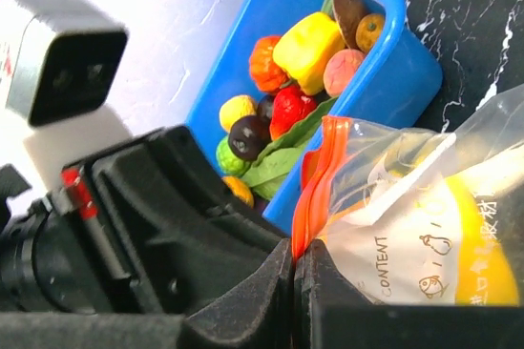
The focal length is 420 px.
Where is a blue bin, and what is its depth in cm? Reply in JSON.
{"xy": [394, 87], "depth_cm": 39.3}
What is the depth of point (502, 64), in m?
0.39
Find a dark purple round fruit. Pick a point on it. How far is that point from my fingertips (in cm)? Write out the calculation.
Where the fingertips would meet: pixel (297, 246), depth: about 14.9 cm
Dark purple round fruit: pixel (247, 137), depth: about 55.8 cm
Ahead = object depth - fingertip depth = 55.8 - 14.9 = 40.9 cm
Right of the fingertips: about -8.9 cm
Down from the fingertips: about -9.9 cm
Distance = sqrt(ahead^2 + right^2 + down^2) = sqrt(40.9^2 + (-8.9)^2 + (-9.9)^2) = 43.0 cm
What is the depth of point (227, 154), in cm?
62.5
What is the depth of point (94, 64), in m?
0.16
